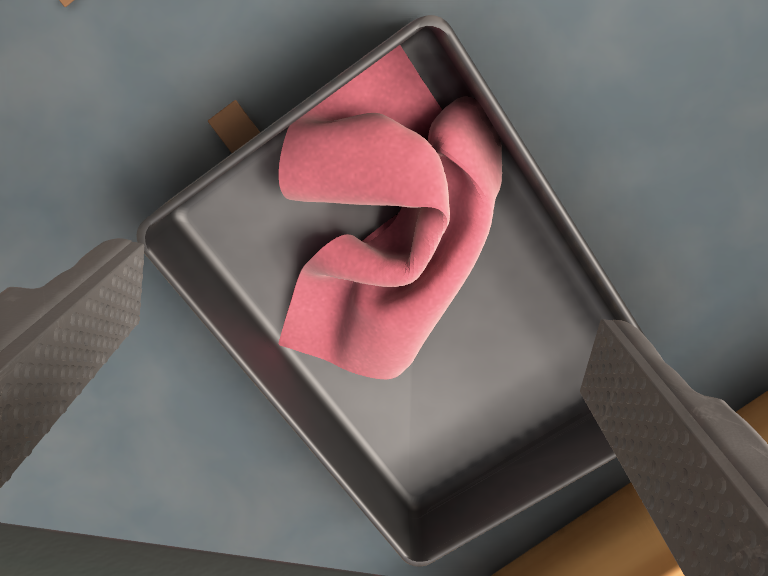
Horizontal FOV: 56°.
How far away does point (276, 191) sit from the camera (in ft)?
1.16

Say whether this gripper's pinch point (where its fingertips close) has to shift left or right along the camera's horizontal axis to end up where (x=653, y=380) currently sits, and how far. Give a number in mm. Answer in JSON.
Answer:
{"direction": "right", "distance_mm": 67}

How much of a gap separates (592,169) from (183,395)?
24.3 centimetres

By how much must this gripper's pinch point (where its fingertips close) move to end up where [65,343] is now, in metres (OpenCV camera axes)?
(-0.062, 0.002, -0.056)

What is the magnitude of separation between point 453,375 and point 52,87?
242 millimetres

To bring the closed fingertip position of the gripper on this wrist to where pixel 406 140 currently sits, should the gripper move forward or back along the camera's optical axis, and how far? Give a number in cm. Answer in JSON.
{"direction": "forward", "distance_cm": 9.7}

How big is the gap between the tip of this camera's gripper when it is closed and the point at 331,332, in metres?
0.17

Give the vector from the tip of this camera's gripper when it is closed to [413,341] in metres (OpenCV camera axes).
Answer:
(0.018, 0.017, 0.145)

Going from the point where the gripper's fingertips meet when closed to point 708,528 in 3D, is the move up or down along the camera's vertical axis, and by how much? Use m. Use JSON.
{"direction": "down", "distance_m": 0.036}

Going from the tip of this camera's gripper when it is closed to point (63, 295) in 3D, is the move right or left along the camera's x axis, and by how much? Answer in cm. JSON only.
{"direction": "left", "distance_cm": 6.5}

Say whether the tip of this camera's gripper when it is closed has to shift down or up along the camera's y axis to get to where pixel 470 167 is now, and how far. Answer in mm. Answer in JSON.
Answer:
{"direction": "up", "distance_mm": 61}

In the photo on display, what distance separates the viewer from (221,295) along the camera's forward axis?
35.3 centimetres

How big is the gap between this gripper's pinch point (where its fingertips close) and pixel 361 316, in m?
0.15

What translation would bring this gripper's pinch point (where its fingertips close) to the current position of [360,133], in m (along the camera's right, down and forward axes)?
(-0.006, -0.075, 0.102)

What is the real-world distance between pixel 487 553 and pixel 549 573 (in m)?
0.04

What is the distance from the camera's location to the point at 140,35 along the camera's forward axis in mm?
333

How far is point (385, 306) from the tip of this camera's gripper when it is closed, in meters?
0.14

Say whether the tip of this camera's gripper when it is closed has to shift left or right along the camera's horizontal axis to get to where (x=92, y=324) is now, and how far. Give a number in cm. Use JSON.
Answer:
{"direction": "left", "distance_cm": 6.3}

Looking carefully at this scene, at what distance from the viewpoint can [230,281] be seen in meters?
0.37

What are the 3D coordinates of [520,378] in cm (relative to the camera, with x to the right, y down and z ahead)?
(7.3, 4.8, 38.8)
